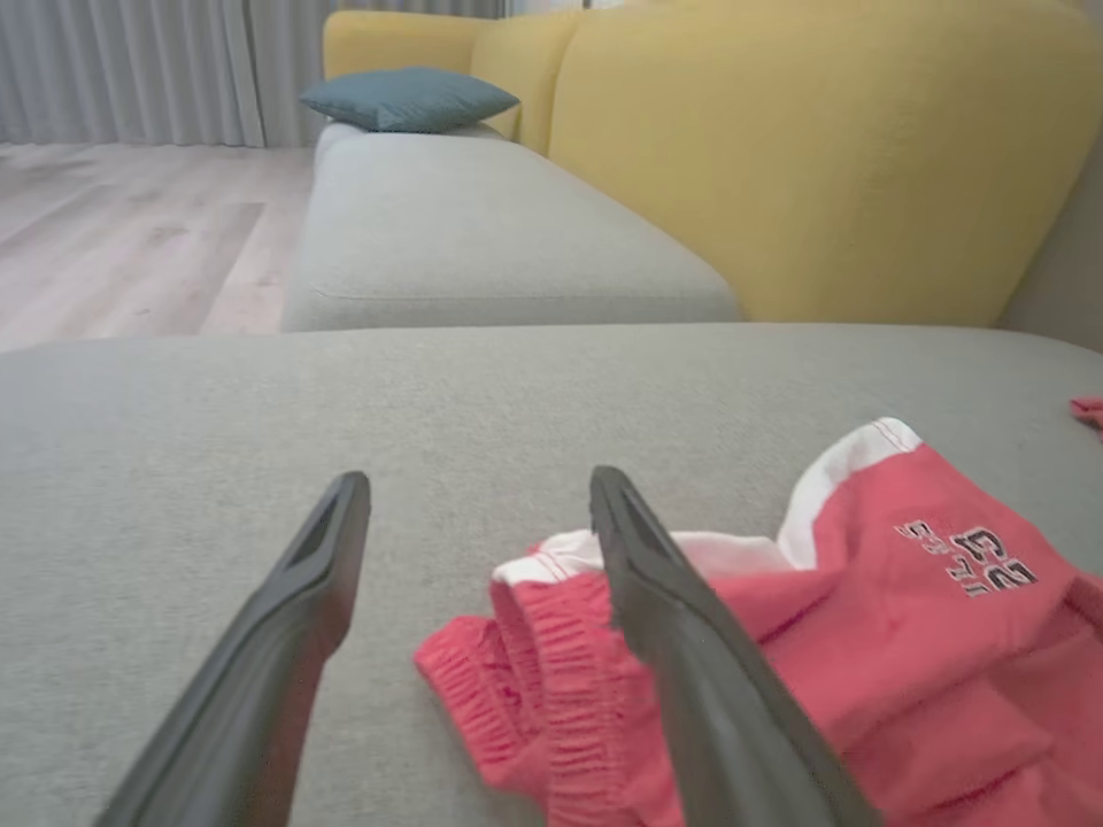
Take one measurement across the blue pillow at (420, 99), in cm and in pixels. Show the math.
Real span ≈ 64.9 cm
Edge pixels: (300, 99), (517, 99)
Span in the image = 517 − 300 = 217 px
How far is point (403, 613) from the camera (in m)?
0.218
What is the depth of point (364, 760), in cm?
17.7
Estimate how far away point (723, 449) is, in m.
0.311
